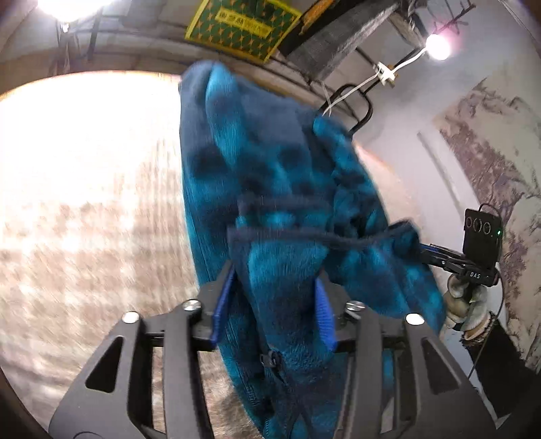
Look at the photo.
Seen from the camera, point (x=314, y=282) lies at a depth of 4.1 in.
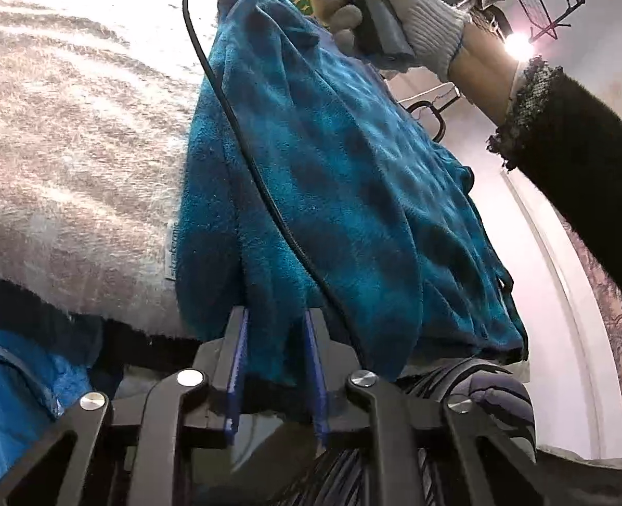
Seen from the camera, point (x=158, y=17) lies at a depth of 8.3 in.
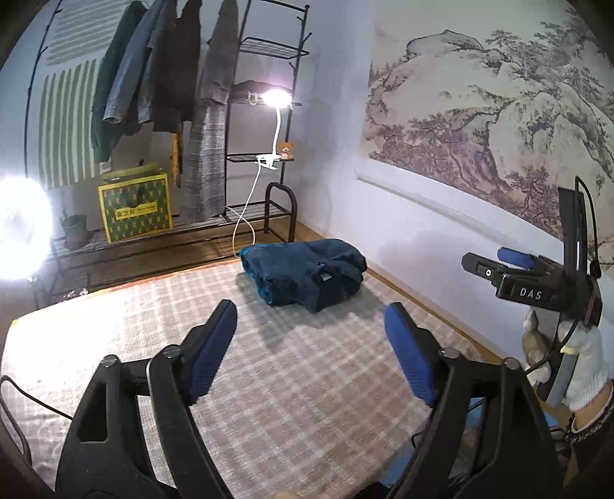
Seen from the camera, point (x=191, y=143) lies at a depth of 30.4 in.
